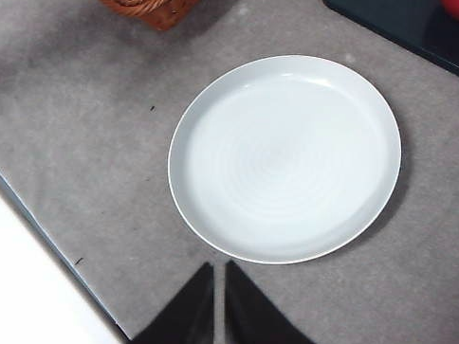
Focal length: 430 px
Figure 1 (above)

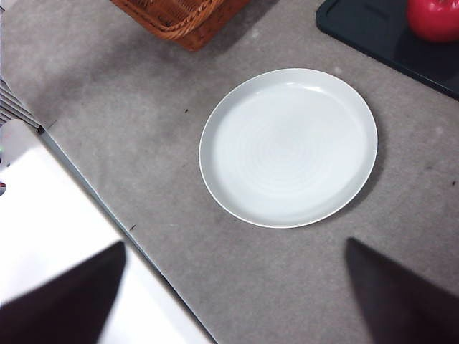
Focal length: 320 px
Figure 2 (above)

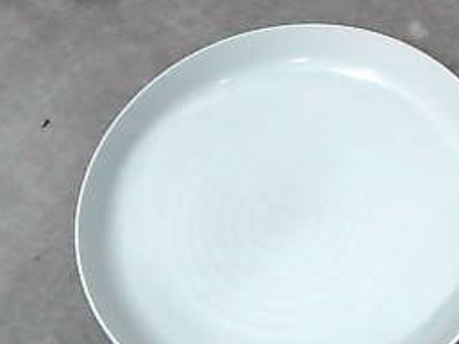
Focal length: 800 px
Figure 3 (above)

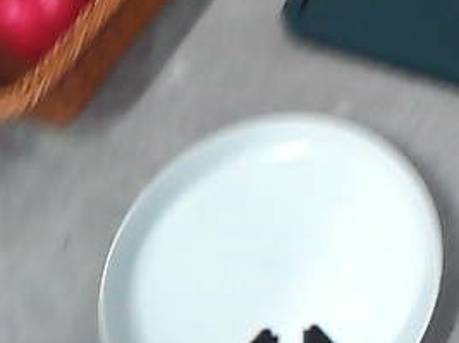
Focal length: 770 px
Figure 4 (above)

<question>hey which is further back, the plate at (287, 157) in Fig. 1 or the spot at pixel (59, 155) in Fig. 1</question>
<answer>The spot at pixel (59, 155) in Fig. 1</answer>
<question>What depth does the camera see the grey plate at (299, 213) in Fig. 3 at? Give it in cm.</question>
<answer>35.8 centimetres</answer>
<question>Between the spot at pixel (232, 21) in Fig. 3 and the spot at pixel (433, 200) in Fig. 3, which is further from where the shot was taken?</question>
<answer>The spot at pixel (232, 21) in Fig. 3</answer>
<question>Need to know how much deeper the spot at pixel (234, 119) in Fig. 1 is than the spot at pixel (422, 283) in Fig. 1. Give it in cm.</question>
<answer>8.5 centimetres</answer>
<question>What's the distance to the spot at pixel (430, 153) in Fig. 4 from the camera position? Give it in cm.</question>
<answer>41.8 centimetres</answer>
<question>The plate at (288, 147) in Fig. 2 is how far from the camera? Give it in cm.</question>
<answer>35.1 centimetres</answer>
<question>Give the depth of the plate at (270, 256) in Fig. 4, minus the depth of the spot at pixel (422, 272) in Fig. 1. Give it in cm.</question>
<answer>11.8 centimetres</answer>
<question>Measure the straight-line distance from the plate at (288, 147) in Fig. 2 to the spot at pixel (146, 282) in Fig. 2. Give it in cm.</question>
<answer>20.9 centimetres</answer>
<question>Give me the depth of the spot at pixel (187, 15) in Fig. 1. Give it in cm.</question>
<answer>45.5 centimetres</answer>
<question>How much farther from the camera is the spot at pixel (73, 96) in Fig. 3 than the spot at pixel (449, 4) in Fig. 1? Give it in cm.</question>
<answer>7.1 centimetres</answer>
